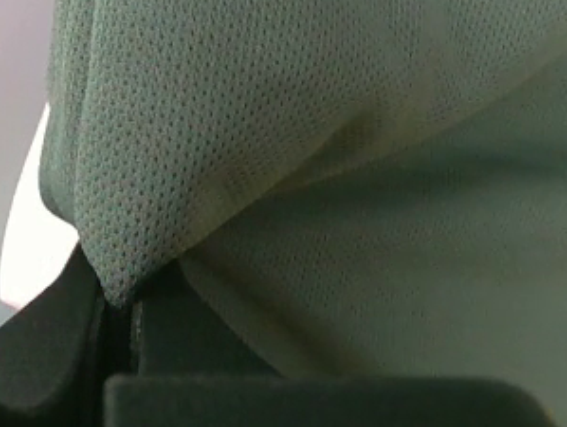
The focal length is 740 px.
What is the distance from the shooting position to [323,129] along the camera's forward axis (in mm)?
114

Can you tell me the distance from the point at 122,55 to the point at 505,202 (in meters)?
0.102

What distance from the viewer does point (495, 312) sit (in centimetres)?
17.4

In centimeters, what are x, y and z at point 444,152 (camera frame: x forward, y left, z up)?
(16.2, -3.3, 1.3)

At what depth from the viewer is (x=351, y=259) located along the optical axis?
0.155m

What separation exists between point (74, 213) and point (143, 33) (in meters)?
0.027

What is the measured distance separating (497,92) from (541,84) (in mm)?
15

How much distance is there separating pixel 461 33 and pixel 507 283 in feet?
0.193

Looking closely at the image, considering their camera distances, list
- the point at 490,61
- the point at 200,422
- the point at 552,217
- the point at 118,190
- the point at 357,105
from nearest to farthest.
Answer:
the point at 200,422, the point at 118,190, the point at 357,105, the point at 490,61, the point at 552,217

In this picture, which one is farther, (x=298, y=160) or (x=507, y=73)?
(x=507, y=73)

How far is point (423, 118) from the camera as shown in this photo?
0.146m

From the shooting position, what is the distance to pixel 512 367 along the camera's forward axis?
0.180m

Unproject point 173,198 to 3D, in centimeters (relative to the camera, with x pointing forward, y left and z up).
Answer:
(9.8, 1.5, 0.2)

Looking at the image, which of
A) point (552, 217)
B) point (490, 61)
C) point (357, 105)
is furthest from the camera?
point (552, 217)

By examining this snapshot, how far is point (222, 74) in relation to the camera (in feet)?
0.323

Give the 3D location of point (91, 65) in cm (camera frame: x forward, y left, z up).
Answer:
(9.8, 2.6, 2.0)

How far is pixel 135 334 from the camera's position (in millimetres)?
89

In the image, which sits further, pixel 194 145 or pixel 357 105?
pixel 357 105

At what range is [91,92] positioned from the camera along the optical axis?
0.319ft

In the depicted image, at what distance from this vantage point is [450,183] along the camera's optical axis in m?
0.164

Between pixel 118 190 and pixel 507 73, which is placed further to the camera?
pixel 507 73
